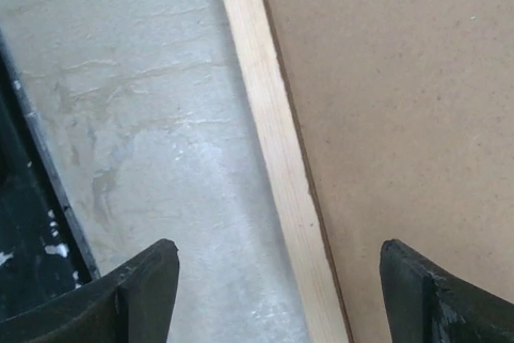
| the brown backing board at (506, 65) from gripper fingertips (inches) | 4 |
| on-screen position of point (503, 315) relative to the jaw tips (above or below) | below |
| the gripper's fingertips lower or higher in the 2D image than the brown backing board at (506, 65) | lower |
